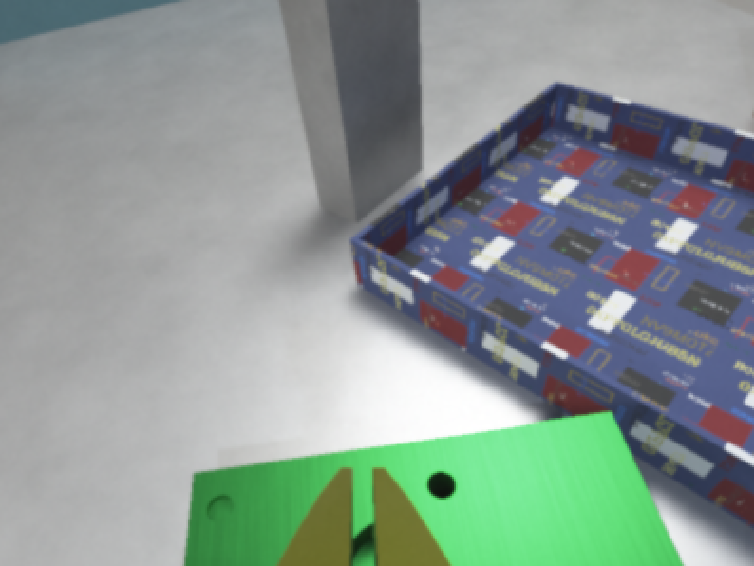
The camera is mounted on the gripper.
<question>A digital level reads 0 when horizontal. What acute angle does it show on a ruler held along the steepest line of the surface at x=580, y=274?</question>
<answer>0°.</answer>
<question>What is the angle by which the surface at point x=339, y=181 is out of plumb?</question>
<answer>0°.</answer>
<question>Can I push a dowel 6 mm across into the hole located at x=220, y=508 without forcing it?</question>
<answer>Yes.</answer>
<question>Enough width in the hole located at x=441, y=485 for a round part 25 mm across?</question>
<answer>No.</answer>
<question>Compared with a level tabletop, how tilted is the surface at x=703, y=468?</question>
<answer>90°.</answer>
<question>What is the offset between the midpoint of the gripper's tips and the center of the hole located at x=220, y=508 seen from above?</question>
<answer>77 mm.</answer>
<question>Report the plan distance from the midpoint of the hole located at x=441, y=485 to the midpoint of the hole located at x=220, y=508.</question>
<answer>96 mm.</answer>
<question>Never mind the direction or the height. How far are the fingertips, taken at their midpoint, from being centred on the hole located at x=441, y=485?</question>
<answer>44 mm.</answer>
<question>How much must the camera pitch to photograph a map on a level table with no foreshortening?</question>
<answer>45°.</answer>
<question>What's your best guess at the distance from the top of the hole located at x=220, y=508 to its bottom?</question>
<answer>3 mm.</answer>
